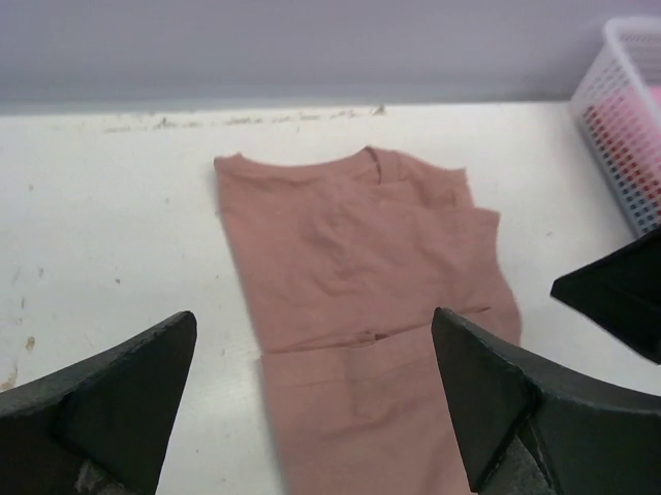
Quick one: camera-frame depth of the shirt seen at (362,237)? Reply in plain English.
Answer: Seen from the camera, the shirt seen at (362,237) lies at a depth of 15.1 inches.
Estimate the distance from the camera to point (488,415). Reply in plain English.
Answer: Relative to the camera, point (488,415) sits at a depth of 3.9 inches.
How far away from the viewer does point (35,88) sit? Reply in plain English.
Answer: Point (35,88) appears at a camera distance of 13.9 inches.
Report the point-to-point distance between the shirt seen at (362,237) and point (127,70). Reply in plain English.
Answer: A straight line from the shirt seen at (362,237) to point (127,70) would be 10.4 inches long.
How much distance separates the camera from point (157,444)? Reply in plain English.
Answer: From the lens, point (157,444) is about 4.5 inches away.
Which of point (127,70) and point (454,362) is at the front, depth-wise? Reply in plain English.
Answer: Between point (454,362) and point (127,70), the nearer to the camera turns out to be point (454,362).
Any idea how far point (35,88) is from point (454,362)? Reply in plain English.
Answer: Measured in 3D, the distance from point (35,88) to point (454,362) is 16.6 inches.
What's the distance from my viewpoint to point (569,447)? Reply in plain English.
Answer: Point (569,447) lies at roughly 2.6 inches from the camera.
